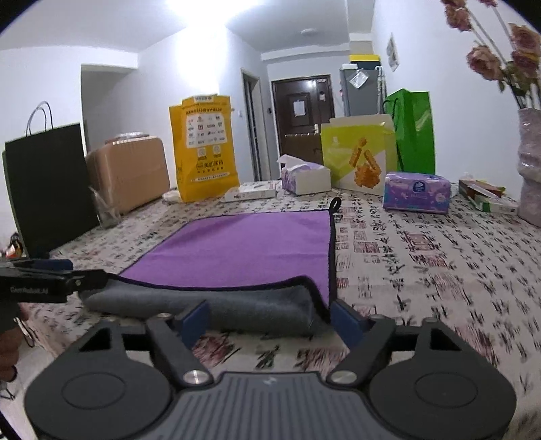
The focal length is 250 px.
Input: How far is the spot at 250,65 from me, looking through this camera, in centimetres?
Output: I'd estimate 350.5 cm.
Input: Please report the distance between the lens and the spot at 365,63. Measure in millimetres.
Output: 2490 mm, roughly.
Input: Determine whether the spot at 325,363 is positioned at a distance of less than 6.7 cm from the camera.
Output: no
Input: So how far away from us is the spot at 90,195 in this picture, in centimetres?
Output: Roughly 58.1 cm.
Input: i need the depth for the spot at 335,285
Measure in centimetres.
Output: Maybe 24.7 cm.
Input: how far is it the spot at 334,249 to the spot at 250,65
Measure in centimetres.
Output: About 443.2 cm, straight-line.
